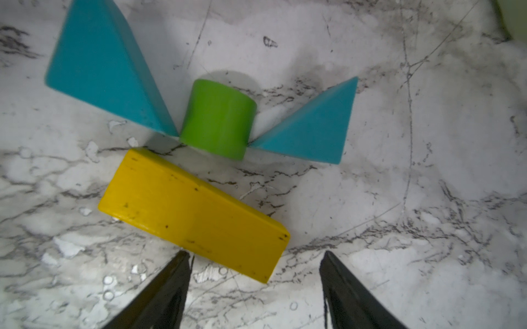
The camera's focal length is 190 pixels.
Question: If the green stub were moved to the other side of the teal triangle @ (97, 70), which way would it travel in the picture, left or right? Return JSON.
Answer: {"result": "left"}

Question: If a marble started at the teal triangle and rolled straight toward the left edge of the photo, would it cross the photo's centre line? Return JSON.
Answer: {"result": "no"}

Question: If I flick the yellow bar sideways toward whichever left-or-right border of the image is closest, does it go left or right? Return JSON.
Answer: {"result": "left"}

Question: To centre the yellow bar in a zoomed-in view, which direction should the image itself be dragged, left or right? Return JSON.
Answer: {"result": "right"}

Question: In pixel coordinates with the origin at the top-left and y increasing downward, which has the smaller y value: the yellow bar or the green stub? Return JSON.
Answer: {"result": "the green stub"}

